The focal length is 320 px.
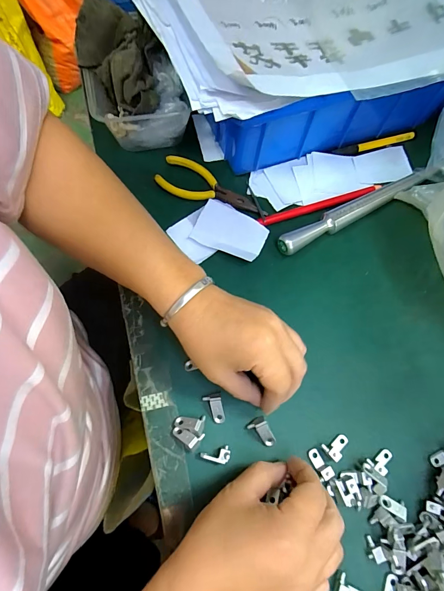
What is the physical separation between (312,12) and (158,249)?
0.966 feet

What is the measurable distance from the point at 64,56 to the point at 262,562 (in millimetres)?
1746

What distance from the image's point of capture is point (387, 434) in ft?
0.927

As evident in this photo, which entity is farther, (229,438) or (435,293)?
(435,293)

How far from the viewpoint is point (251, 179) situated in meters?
0.368

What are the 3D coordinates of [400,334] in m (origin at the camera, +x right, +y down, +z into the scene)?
(0.178, 0.039, 0.318)

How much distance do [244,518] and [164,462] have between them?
3.53 inches

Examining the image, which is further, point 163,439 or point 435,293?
point 435,293

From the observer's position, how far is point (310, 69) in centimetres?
29.3

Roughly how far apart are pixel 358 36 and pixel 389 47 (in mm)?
32

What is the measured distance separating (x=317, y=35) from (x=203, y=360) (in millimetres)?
329

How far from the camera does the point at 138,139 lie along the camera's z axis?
1.179 feet

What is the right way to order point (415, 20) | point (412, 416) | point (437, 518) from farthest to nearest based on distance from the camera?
point (415, 20), point (412, 416), point (437, 518)

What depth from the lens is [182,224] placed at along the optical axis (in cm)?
34.4

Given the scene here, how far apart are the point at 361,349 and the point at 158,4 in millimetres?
394

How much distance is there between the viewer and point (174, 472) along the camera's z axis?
0.860 feet

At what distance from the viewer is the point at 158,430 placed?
0.273 meters

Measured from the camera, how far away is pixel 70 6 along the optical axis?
4.192 feet

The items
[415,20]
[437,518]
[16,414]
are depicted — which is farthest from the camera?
[415,20]

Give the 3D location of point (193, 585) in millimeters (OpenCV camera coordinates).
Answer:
(-16, 166, 183)

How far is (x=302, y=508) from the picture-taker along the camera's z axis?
7.85 inches

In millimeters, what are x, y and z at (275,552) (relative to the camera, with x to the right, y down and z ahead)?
(30, 147, 183)
